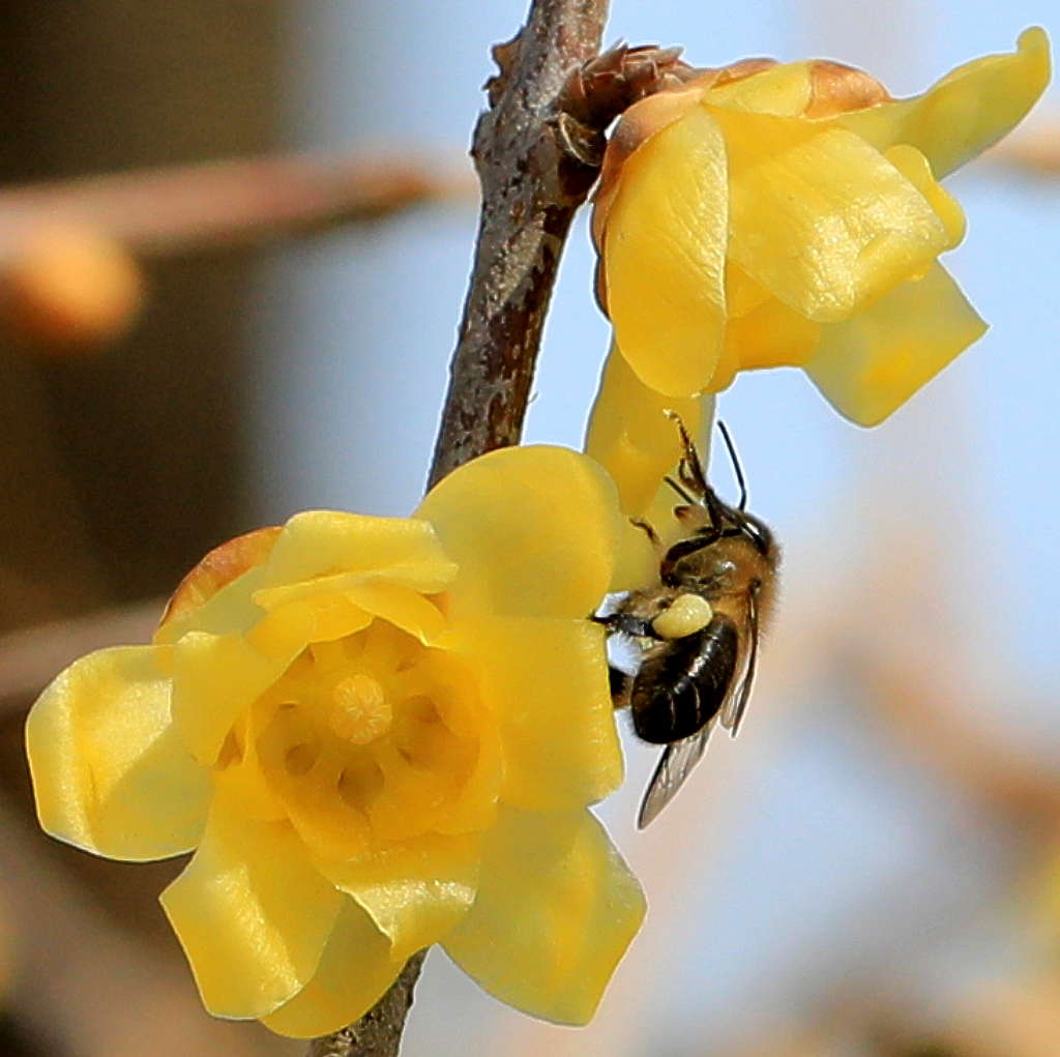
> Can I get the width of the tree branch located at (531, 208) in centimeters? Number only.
0.3
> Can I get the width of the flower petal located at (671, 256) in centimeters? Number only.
0.4
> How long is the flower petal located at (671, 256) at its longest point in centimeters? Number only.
1.0
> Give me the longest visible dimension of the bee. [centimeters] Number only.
1.7
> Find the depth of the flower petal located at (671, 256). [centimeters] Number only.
10.0
